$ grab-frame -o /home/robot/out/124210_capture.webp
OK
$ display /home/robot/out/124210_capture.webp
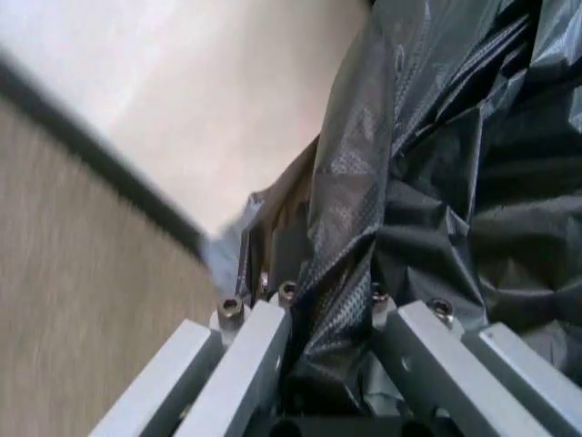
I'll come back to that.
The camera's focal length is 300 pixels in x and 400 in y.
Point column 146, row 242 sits 48 centimeters from the camera.
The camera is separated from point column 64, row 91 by 35 centimeters.
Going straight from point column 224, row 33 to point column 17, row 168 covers 29 centimeters.
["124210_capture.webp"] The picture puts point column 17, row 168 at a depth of 36 centimeters.
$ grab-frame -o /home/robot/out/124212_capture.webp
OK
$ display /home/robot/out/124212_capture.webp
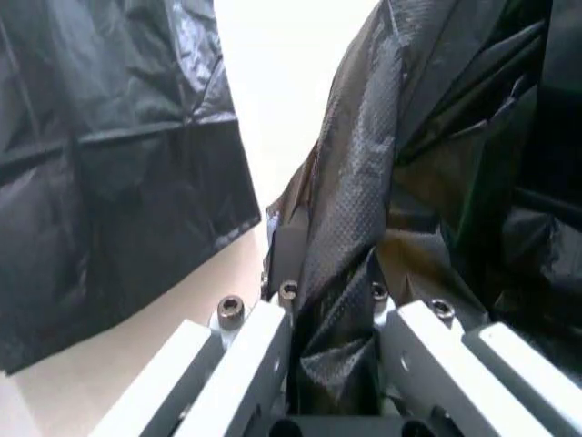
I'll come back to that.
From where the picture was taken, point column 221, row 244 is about 35 centimeters away.
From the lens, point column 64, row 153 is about 23 centimeters away.
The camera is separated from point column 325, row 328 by 9 centimeters.
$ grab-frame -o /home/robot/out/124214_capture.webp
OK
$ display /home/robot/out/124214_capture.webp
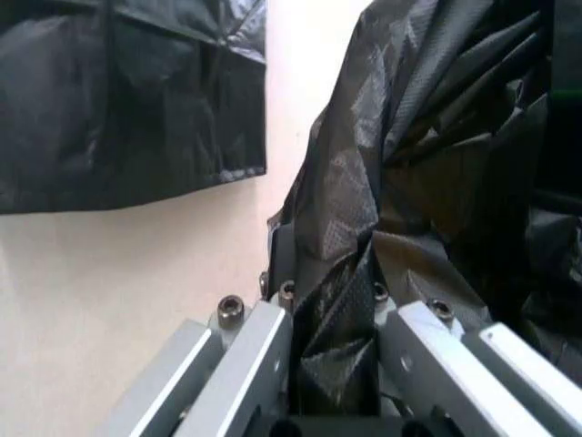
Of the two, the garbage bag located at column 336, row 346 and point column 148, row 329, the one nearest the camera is the garbage bag located at column 336, row 346.
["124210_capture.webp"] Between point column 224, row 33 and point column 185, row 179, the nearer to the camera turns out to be point column 224, row 33.
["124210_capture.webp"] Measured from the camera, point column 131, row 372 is 41 centimeters away.
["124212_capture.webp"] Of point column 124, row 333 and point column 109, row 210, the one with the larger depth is point column 124, row 333.
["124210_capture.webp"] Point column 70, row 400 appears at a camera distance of 34 centimeters.
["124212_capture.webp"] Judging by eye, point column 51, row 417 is 29 centimeters from the camera.
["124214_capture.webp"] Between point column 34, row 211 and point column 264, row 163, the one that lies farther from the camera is point column 264, row 163.
